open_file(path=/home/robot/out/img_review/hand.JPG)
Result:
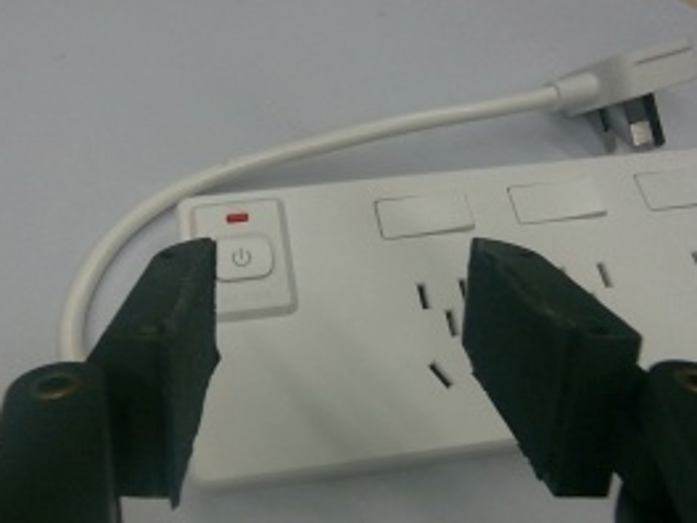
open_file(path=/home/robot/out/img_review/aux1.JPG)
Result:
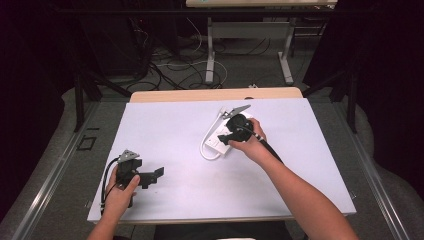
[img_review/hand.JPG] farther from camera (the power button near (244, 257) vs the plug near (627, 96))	The plug
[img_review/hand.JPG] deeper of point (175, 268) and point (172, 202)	Point (172, 202)
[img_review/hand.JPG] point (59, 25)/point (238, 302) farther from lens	Point (59, 25)
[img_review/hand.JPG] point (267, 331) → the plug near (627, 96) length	15.2 centimetres
